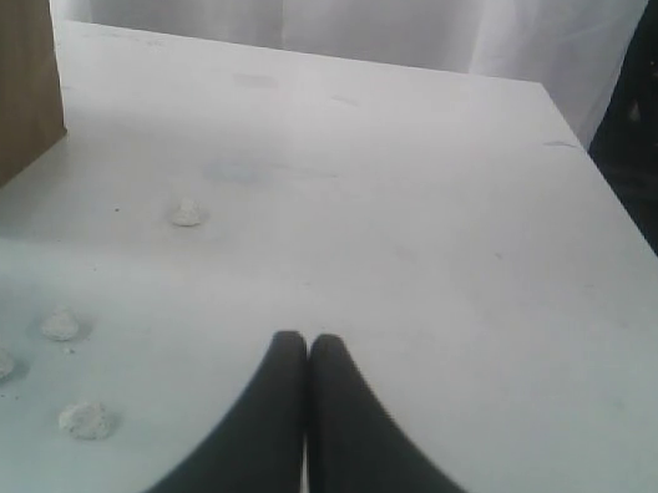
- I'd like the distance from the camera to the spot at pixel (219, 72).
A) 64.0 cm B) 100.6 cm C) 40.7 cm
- A) 64.0 cm
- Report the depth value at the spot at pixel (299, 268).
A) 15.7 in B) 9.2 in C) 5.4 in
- A) 15.7 in
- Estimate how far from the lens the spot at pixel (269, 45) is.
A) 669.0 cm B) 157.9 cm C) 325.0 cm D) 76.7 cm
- D) 76.7 cm
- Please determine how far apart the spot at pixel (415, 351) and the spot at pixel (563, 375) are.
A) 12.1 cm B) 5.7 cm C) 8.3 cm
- C) 8.3 cm
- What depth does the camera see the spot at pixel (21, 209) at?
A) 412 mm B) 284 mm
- A) 412 mm
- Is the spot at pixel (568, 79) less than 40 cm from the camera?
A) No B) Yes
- A) No
